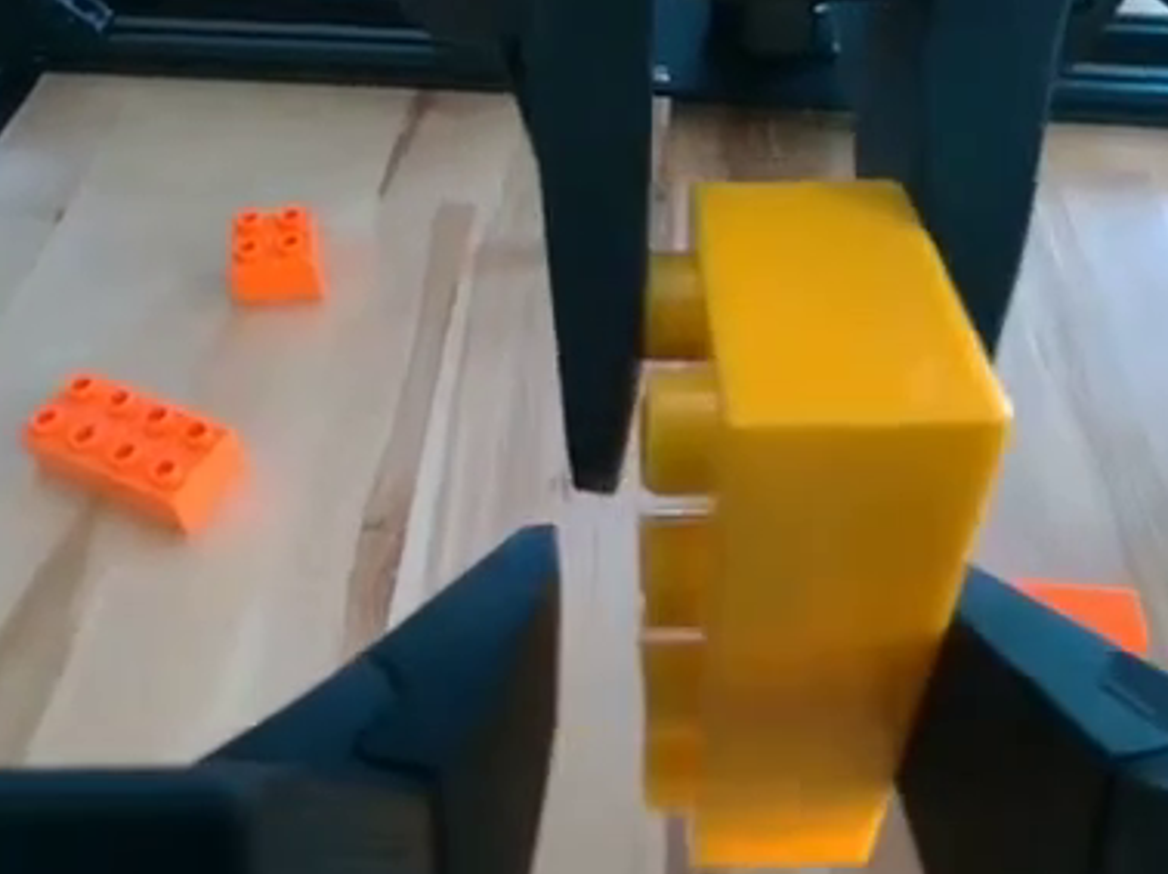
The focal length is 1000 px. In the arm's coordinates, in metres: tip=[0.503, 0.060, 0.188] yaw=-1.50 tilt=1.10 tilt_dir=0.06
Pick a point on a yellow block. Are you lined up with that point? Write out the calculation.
Yellow block: at (832, 424)
Where the gripper would land if lowered vertically: (716, 564)
Error right in the picture: about 0.004 m
Error up in the picture: about -0.015 m (as if seen from straight overhead; perspective puts the point's pixel above the landing spot)
Picture right, in the arm's axes = (cos(yaw), sin(yaw)) = (cos(-1.50), sin(-1.50)) = (0.071, -0.997)
Picture up, in the arm's axes = (-sin(yaw), cos(yaw)) = (0.997, 0.071)
Move = error right * picture right + error up * picture up = 0.004 * (0.071, -0.997) + (-0.015) * (0.997, 0.071) = (-0.015, -0.005) m
Goal = tip + move = (0.503, 0.060) + (-0.015, -0.005) = (0.488, 0.055) m
Length of the move = sqrt((-0.015)^2 + (-0.005)^2) = 0.016 m
Lined up (within 0.02 m)? 0.016 < 0.02, so yes
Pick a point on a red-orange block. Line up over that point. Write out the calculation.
Red-orange block: at (118, 440)
Where the gripper would land if lowered vertically: (716, 564)
Error right in the picture: about -0.172 m
Error up in the picture: about 0.149 m
Picture right, in the arm's axes = (cos(yaw), sin(yaw)) = (cos(-1.50), sin(-1.50)) = (0.071, -0.997)
Picture up, in the arm's axes = (-sin(yaw), cos(yaw)) = (0.997, 0.071)
Move = error right * picture right + error up * picture up = -0.172 * (0.071, -0.997) + 0.149 * (0.997, 0.071) = (0.136, 0.182) m
Goal = tip + move = (0.503, 0.060) + (0.136, 0.182) = (0.639, 0.242) m
Length of the move = sqrt(0.136^2 + 0.182^2) = 0.227 m
Lined up before moving (within 0.02 m)? 0.227 >= 0.02, so no
